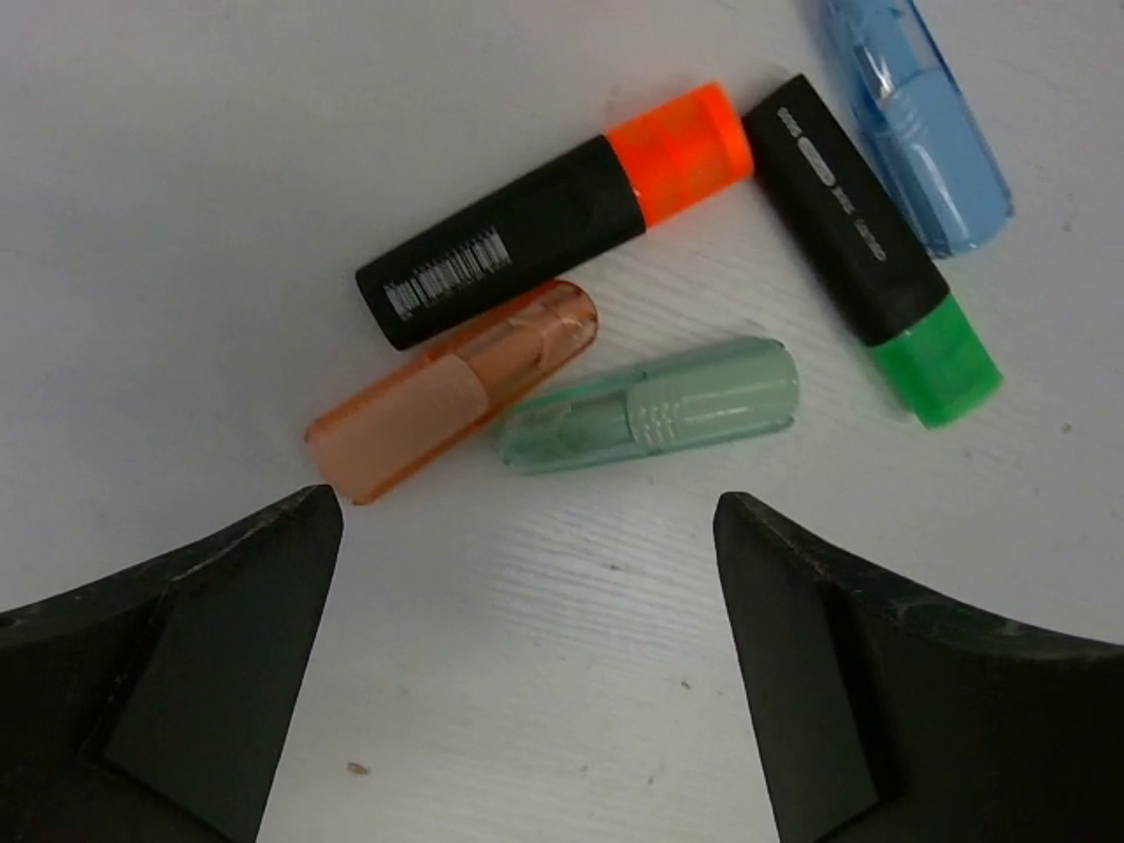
To grasp the orange cap at (685,150), what opening width is needed? -> approximately 3.2 cm
Please report the distance between the lens and the green cap at (942,373). -> approximately 19.1 cm
